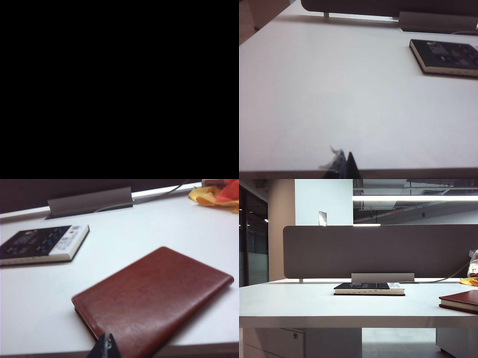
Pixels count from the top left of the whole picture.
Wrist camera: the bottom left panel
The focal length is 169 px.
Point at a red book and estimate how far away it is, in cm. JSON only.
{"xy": [153, 298], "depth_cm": 25.0}
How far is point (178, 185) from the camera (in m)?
0.731
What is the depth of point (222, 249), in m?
0.357
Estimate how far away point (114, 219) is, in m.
0.588
